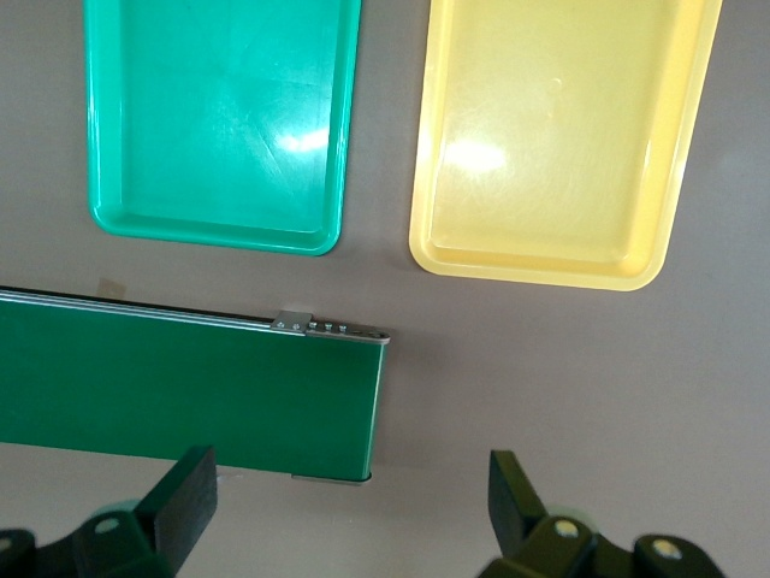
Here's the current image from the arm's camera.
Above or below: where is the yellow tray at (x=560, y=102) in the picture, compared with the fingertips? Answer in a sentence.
In the picture, the yellow tray at (x=560, y=102) is above the fingertips.
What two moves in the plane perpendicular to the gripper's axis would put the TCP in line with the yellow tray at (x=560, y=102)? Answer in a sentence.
Shift 7.4 inches right and 8.4 inches up.
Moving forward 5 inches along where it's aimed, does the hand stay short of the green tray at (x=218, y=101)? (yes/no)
Yes.
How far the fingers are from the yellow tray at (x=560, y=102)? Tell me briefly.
Roughly 17.1 inches.
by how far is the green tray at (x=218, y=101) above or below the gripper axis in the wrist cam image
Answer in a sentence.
Offset is 8.4 inches up.
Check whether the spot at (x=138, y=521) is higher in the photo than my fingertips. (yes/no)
No.
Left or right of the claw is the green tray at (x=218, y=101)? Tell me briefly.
Left for the green tray at (x=218, y=101).
